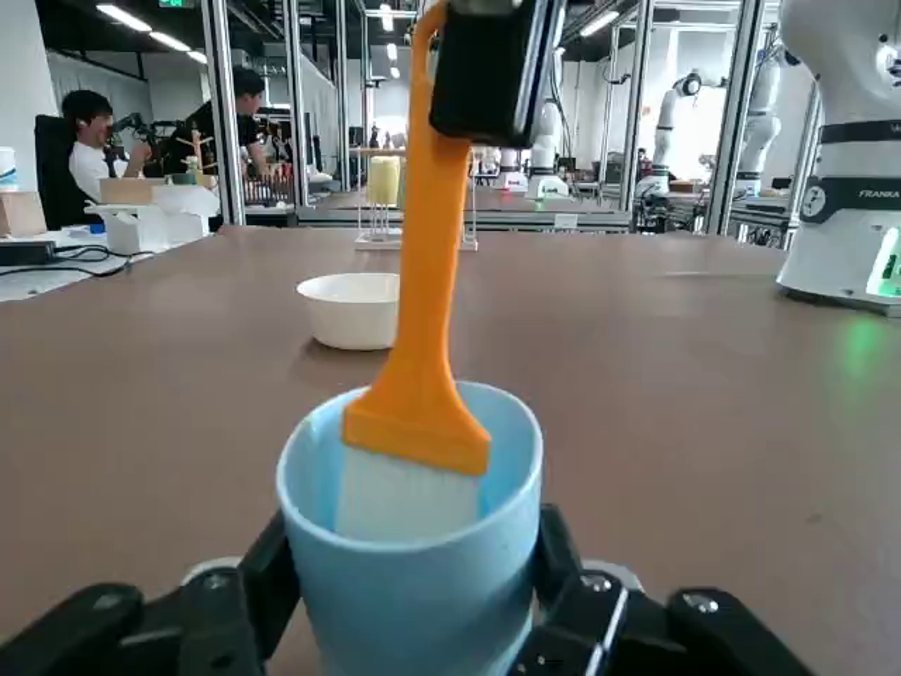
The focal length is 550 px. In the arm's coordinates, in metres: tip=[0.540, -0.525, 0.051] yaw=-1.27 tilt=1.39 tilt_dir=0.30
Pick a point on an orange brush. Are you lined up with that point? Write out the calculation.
Orange brush: at (421, 326)
Spot straight below the gripper: (424, 522)
Gap right in the picture ≈ 0.002 m
Gap up in the picture ≈ -0.015 m, after correcting for the viewing angle (in raw pixels, the point is above the landing spot)
Picture right, in the arm's axes = (cos(yaw), sin(yaw)) = (cos(-1.27), sin(-1.27)) = (0.296, -0.955)
Picture up, in the arm's axes = (-sin(yaw), cos(yaw)) = (0.955, 0.296)
Move = gap right · picture right + gap up · picture up = 0.002 · (0.296, -0.955) + (-0.015) · (0.955, 0.296) = (-0.014, -0.006) m
New position = tip + move = (0.540, -0.525) + (-0.014, -0.006) = (0.526, -0.531) m
Length of the move = √((-0.014)² + (-0.006)²) = 0.015 m
Lined up (within 0.02 m)? 0.015 < 0.02, so yes
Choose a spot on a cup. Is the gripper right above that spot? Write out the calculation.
Cup: at (413, 551)
Spot straight below the gripper: (424, 522)
Gap right in the picture ≈ 0.002 m
Gap up in the picture ≈ -0.049 m
Picture right, in the arm's axes = (cos(yaw), sin(yaw)) = (cos(-1.27), sin(-1.27)) = (0.296, -0.955)
Picture up, in the arm's axes = (-sin(yaw), cos(yaw)) = (0.955, 0.296)
Move = gap right · picture right + gap up · picture up = 0.002 · (0.296, -0.955) + (-0.049) · (0.955, 0.296) = (-0.046, -0.016) m
New position = tip + move = (0.540, -0.525) + (-0.046, -0.016) = (0.494, -0.541) m
Length of the move = √((-0.046)² + (-0.016)²) = 0.049 m
Lined up (within 0.02 m)? 0.049 ≥ 0.02, so no
